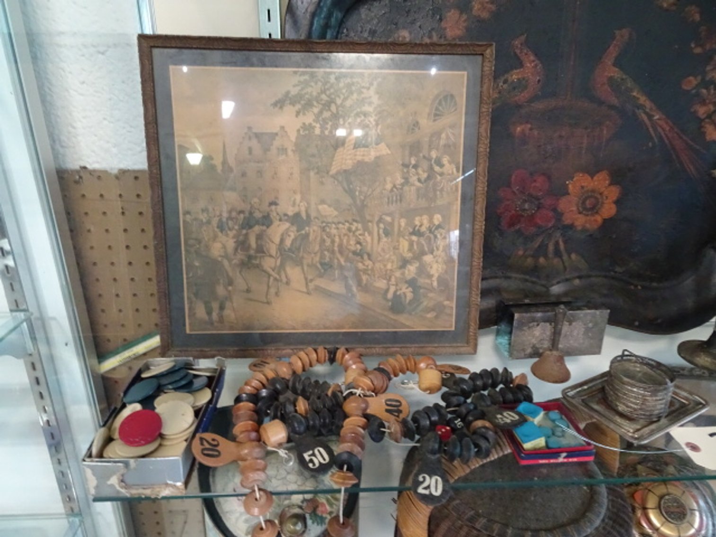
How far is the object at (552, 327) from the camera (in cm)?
70.0
